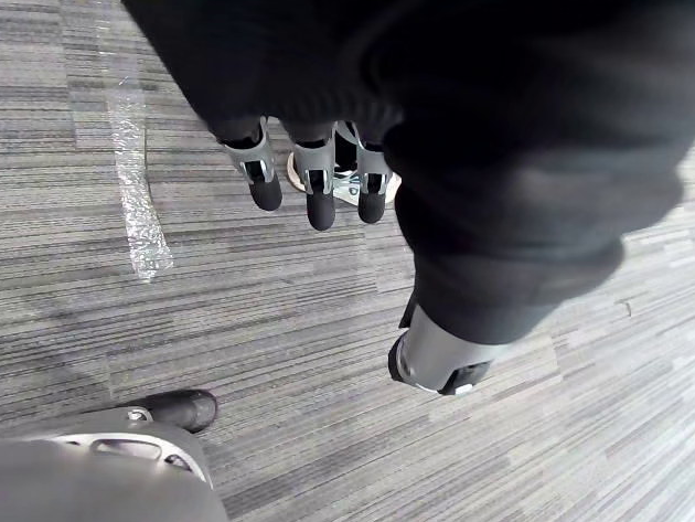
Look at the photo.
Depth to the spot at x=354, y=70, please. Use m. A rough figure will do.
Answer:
Somewhere near 0.06 m.
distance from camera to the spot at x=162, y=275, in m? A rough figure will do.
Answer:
Around 0.52 m.
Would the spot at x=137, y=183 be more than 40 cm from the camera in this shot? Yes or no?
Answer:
Yes.
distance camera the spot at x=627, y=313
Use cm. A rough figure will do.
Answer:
Roughly 99 cm from the viewpoint.
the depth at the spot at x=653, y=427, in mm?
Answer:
Depth: 938 mm.
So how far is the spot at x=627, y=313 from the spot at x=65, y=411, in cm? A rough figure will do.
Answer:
I get 137 cm.
